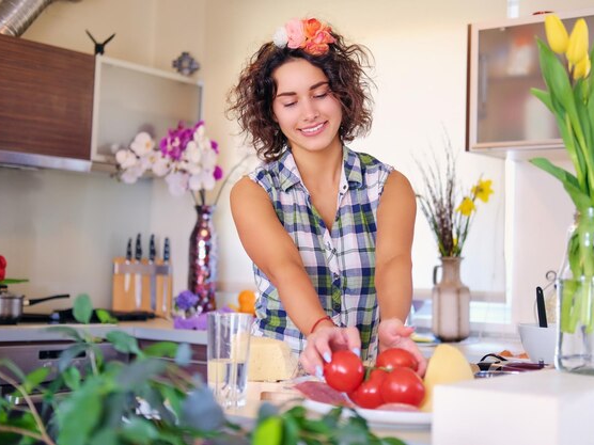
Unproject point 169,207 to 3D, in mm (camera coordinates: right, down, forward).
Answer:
(-640, -75, 4664)

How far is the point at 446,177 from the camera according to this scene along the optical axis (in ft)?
12.7

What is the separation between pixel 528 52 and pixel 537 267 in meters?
0.83

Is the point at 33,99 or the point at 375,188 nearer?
the point at 375,188

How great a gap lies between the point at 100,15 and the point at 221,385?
340 cm

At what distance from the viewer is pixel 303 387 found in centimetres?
121

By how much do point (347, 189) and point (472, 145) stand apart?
1391mm

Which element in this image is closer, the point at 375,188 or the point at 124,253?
the point at 375,188

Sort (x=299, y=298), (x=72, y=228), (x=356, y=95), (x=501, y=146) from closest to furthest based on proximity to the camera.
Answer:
(x=299, y=298) < (x=356, y=95) < (x=501, y=146) < (x=72, y=228)

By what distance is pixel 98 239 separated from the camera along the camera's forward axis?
4410 millimetres

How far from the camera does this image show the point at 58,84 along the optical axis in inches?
150

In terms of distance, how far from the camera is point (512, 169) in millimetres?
3690

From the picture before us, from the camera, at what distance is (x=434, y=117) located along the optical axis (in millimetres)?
3902

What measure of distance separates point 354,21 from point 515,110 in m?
1.06

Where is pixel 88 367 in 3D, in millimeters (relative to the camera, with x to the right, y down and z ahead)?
(-173, 120, 770)

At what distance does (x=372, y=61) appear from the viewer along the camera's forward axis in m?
4.08

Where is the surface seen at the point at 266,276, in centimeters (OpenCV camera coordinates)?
(-7, 12, 206)

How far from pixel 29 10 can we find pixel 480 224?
80.3 inches

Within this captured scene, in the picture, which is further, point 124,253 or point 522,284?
point 124,253

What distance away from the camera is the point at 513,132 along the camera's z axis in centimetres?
340

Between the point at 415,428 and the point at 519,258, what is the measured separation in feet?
8.77

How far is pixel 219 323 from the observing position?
134 centimetres

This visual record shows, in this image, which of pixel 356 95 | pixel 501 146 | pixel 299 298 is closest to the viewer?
pixel 299 298
